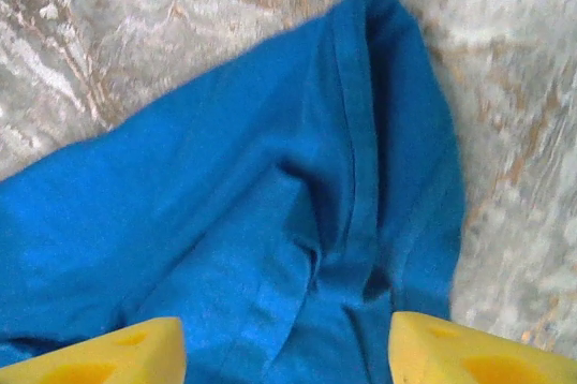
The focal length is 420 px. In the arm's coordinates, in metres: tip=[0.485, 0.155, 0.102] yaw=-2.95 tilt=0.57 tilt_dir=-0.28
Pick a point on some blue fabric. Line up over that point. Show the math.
Blue fabric: pixel (277, 205)
Going straight down, the gripper lands at: (379, 241)
Error right in the picture: about -0.042 m
Error up in the picture: about 0.009 m
Picture right, in the arm's axes = (cos(yaw), sin(yaw)) = (cos(-2.95), sin(-2.95)) = (-0.982, -0.190)
Picture up, in the arm's axes = (-sin(yaw), cos(yaw)) = (0.190, -0.982)
Move = error right * picture right + error up * picture up = -0.042 * (-0.982, -0.190) + 0.009 * (0.190, -0.982) = (0.043, -0.001) m
Target = tip + move = (0.485, 0.155) + (0.043, -0.001) = (0.528, 0.154) m
Distance to move = sqrt(0.043^2 + (-0.001)^2) = 0.043 m
Lined up to begin with (within 0.02 m)? 0.043 >= 0.02, so no
